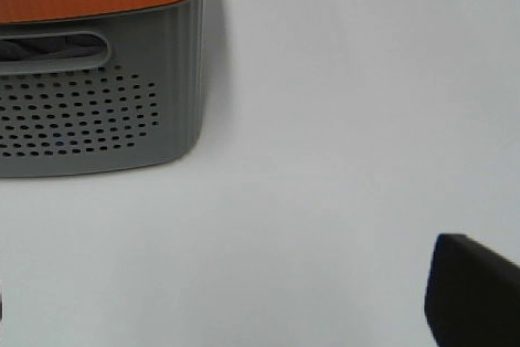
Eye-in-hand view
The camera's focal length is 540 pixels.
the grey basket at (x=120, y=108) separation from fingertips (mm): 277
